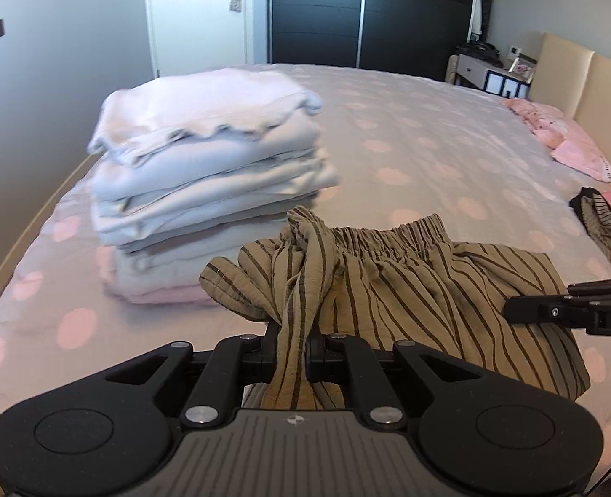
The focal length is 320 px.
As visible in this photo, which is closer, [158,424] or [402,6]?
[158,424]

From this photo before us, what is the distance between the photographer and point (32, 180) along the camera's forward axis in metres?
1.095

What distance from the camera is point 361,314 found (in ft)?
0.526

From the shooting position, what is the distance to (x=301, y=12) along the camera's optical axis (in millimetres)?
1903

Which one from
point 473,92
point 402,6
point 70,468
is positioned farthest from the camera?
point 402,6

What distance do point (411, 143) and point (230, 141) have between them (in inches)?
25.30

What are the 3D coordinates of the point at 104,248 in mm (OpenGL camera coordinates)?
(-342, 1, -457)

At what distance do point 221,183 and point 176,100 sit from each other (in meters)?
0.128

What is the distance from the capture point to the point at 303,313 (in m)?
0.122

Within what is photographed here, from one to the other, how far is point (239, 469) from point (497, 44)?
2.859 metres

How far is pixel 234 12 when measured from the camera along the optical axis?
1850 mm

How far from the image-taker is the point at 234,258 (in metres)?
0.377

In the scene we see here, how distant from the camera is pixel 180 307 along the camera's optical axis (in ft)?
1.282

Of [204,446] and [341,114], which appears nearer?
[204,446]

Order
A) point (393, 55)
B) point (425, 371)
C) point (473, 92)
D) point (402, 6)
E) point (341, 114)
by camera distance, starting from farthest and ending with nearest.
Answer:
point (393, 55) > point (402, 6) > point (473, 92) > point (341, 114) > point (425, 371)

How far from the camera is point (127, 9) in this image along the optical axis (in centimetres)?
149.3

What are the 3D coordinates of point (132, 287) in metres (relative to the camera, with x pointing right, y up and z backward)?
(-0.218, -0.049, -0.352)

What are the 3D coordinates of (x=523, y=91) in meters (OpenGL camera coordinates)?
(1.421, 1.015, -1.480)

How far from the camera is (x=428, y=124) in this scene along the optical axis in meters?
0.913

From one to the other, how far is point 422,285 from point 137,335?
348 mm

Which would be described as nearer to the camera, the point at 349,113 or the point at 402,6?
the point at 349,113

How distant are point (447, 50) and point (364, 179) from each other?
225.9 centimetres

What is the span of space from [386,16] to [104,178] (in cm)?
250.1
